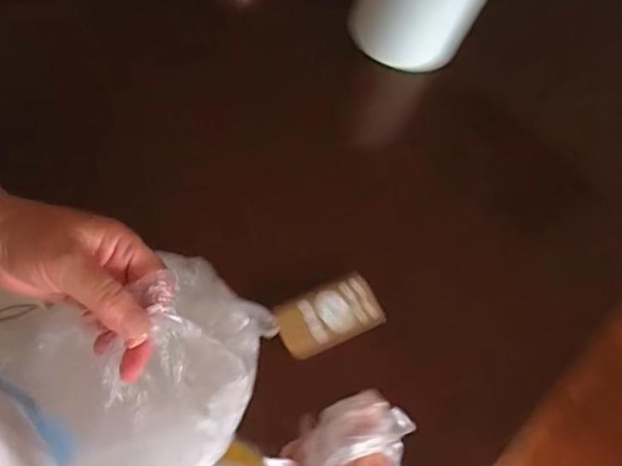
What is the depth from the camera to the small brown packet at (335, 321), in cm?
55.5
